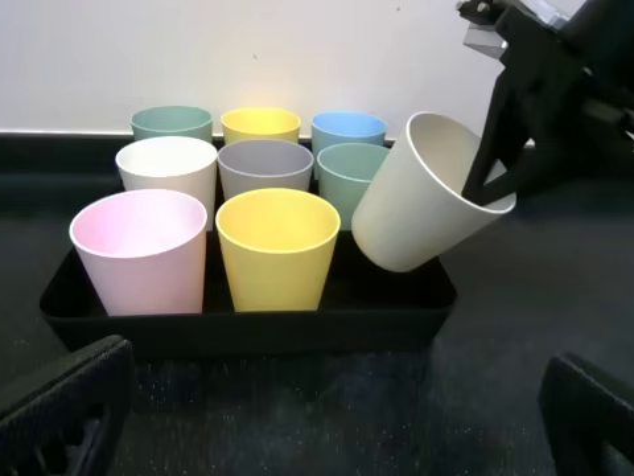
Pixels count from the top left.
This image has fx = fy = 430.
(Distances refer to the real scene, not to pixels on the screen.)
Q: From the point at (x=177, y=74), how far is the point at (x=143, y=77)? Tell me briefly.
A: That's roughly 34 millimeters.
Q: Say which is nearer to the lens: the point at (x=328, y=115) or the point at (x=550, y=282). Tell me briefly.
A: That would be the point at (x=550, y=282).
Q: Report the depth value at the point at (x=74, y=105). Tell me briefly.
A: 440 millimeters or so.
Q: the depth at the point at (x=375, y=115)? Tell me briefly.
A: The depth is 473 millimeters.
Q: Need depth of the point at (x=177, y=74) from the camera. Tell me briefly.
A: The camera is 426 millimeters from the point at (x=177, y=74).
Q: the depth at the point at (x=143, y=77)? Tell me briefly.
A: That's 425 millimeters.
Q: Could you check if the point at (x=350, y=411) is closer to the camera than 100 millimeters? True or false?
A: False.
